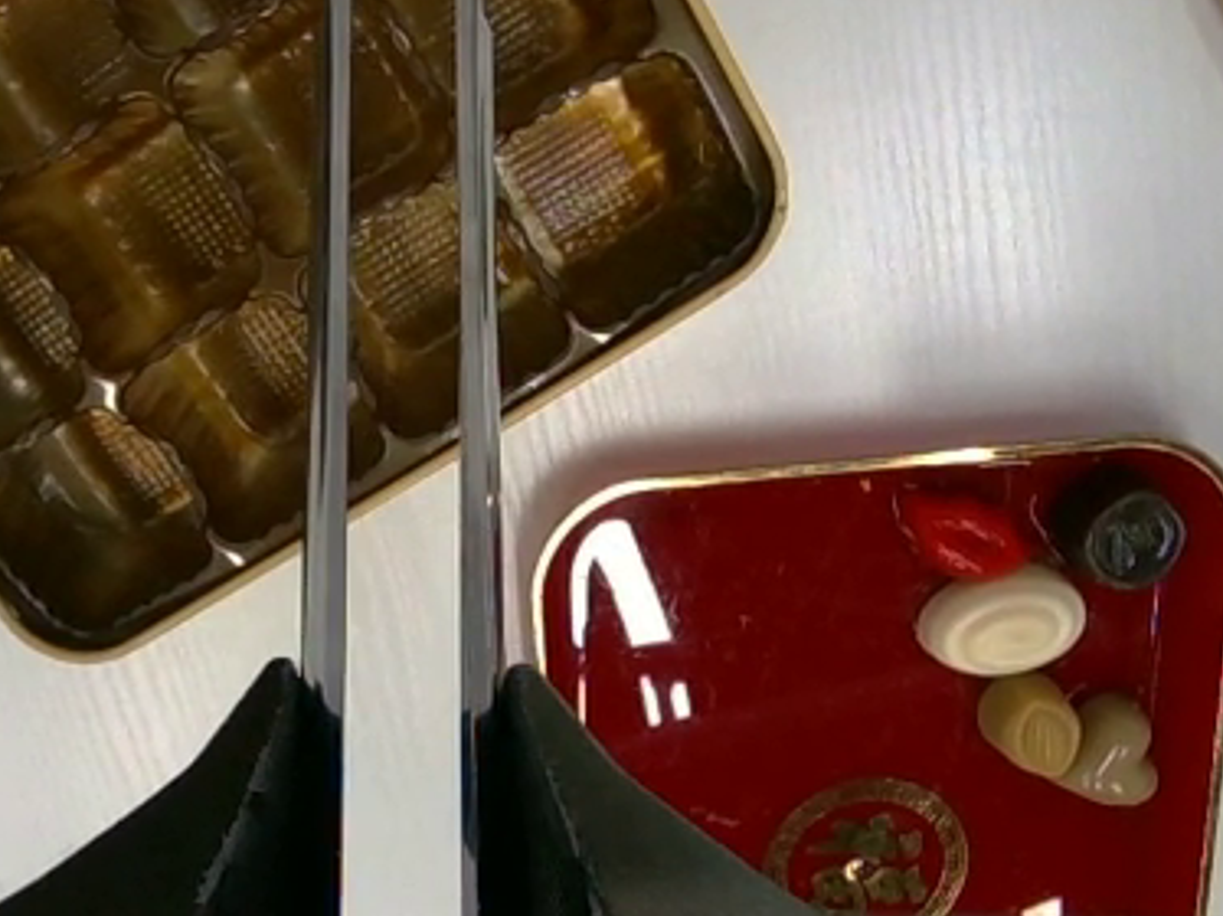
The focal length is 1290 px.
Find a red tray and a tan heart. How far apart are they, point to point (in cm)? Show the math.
Red tray: pixel (724, 613), depth ≈ 32.2 cm
Tan heart: pixel (1106, 773), depth ≈ 32.2 cm
Difference across the image ≈ 10.5 cm
Depth difference = 32.2 - 32.2 = 0.0 cm
Total distance = √(difference across the image² + depth difference²) = √(10.5² + 0.0²) = 10.5 cm
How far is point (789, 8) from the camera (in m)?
0.279
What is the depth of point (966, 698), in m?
0.327
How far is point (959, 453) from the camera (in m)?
0.296
